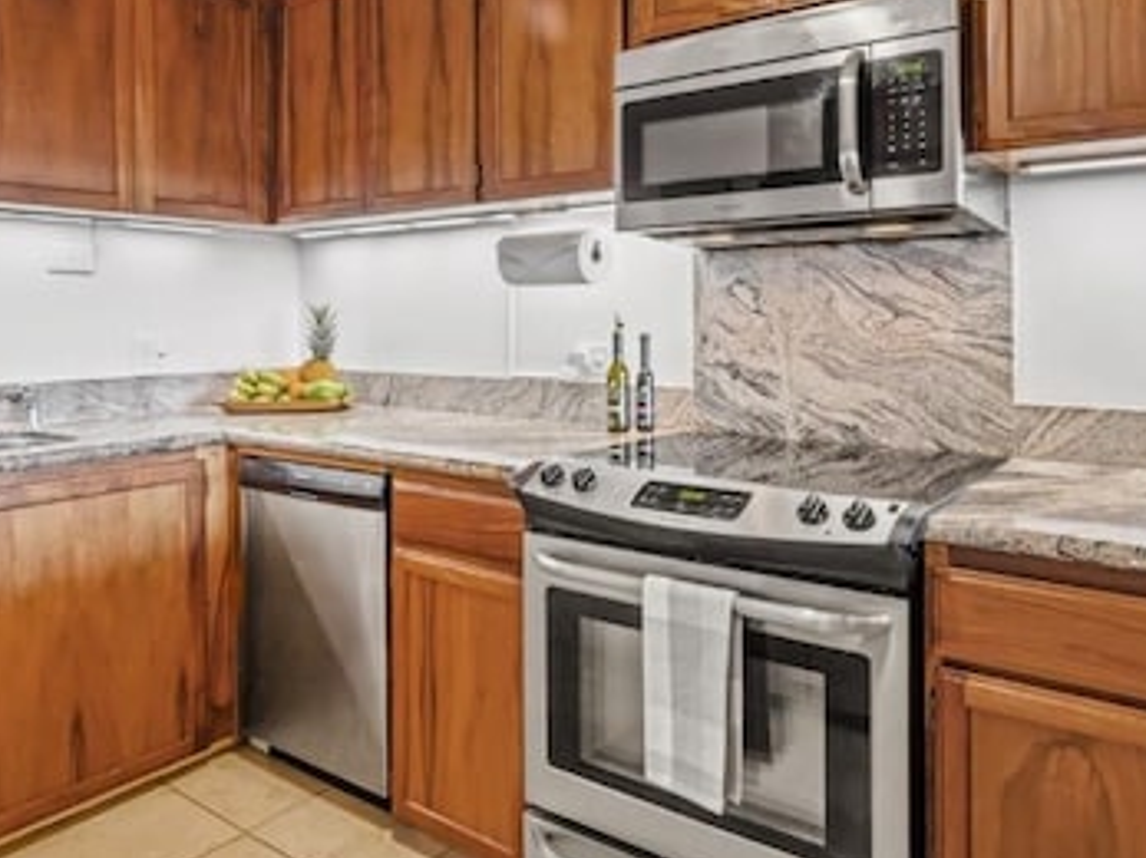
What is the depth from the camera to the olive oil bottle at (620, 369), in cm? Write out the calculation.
Edge pixels: (618, 318), (617, 434)
Real span parallel to the image plane ≈ 30.4 cm
Apparent span = sqrt((618 - 617)^2 + (434 - 318)^2) = 116 px
Focal length ≈ 970 px
Depth = focal length * real span / apparent span = 970 * 30.4 / 116 = 254.2 cm
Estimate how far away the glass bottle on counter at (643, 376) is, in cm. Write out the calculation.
Edge pixels: (644, 331), (644, 433)
Real span parallel to the image plane ≈ 26.8 cm
Apparent span = 433 - 331 = 102 px
Depth = focal length * real span / apparent span = 970 * 26.8 / 102 = 254.9 cm
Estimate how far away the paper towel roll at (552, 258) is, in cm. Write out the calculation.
Edge pixels: (496, 261), (609, 256)
Real span parallel to the image plane ≈ 30.2 cm
Apparent span = sqrt((609 - 496)^2 + (261 - 256)^2) = 113 px
Depth = focal length * real span / apparent span = 970 * 30.2 / 113 = 259.2 cm
